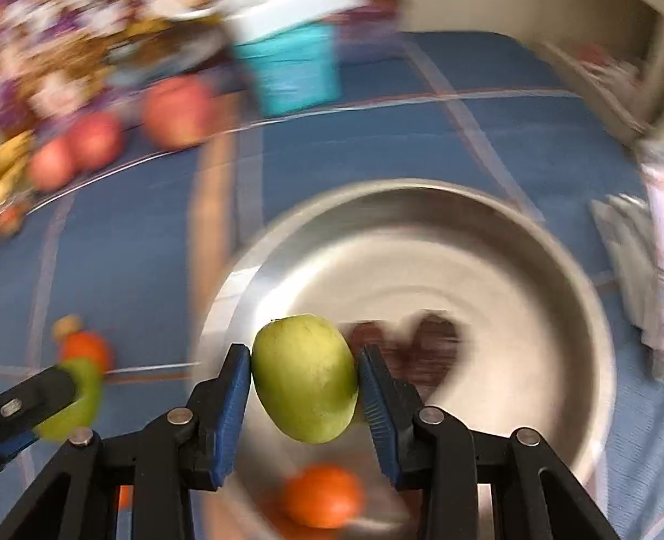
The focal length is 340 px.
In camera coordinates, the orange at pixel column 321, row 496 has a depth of 128mm.
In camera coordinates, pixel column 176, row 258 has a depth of 230mm.
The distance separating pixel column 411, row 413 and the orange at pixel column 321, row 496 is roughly 83mm.
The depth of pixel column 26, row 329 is 223mm.
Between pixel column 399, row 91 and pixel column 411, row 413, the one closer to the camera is pixel column 411, row 413.
